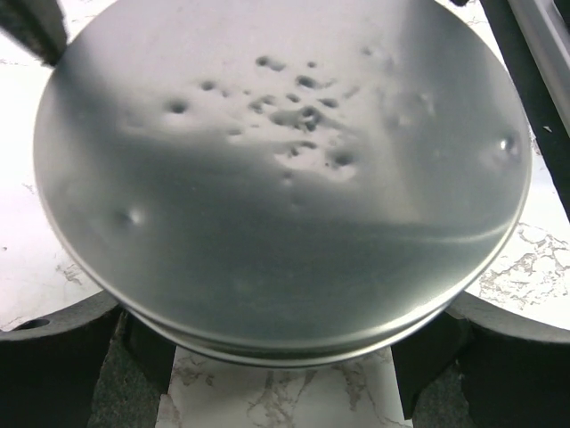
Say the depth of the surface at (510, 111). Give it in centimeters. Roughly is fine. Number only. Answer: 6
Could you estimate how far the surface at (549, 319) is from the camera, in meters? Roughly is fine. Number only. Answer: 0.15
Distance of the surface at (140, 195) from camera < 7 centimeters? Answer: Yes.
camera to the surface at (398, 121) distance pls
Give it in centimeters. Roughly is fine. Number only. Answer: 6
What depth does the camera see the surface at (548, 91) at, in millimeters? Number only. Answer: 228
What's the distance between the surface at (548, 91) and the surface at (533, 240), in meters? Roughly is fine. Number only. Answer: 0.13
